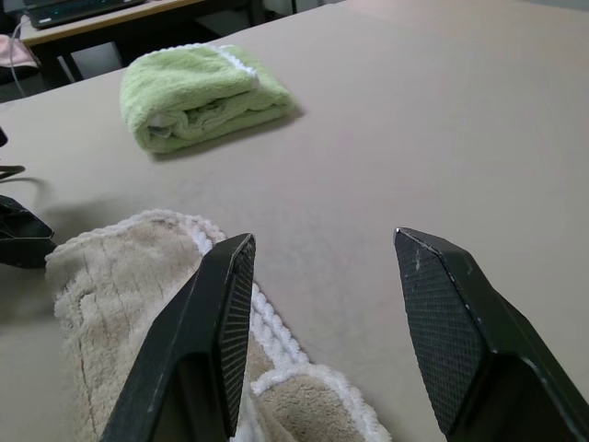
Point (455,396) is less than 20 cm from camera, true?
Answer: yes
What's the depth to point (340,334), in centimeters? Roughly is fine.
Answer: Its depth is about 20 cm.
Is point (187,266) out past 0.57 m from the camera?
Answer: no
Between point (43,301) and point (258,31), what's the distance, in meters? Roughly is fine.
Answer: That's roughly 0.55 m.
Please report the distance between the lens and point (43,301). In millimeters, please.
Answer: Point (43,301) sits about 237 mm away.
